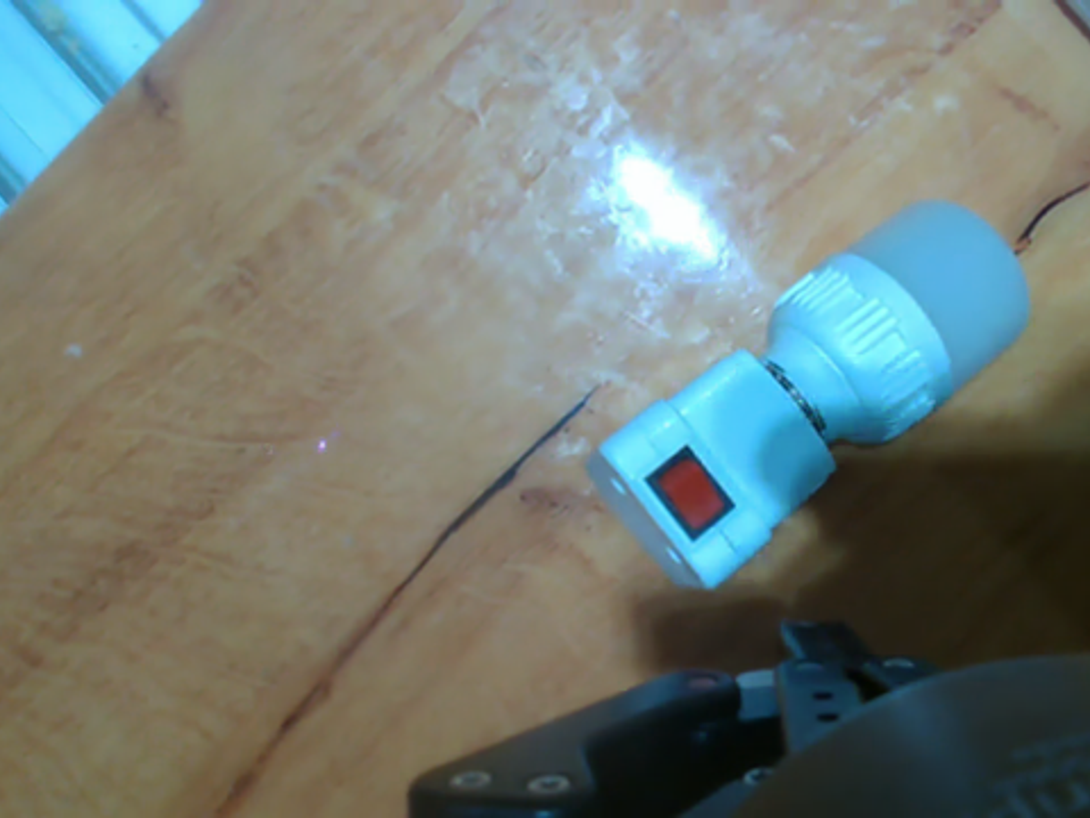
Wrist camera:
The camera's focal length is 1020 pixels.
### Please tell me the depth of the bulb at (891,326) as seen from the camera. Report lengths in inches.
9.9in

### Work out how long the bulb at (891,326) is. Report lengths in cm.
11.9cm

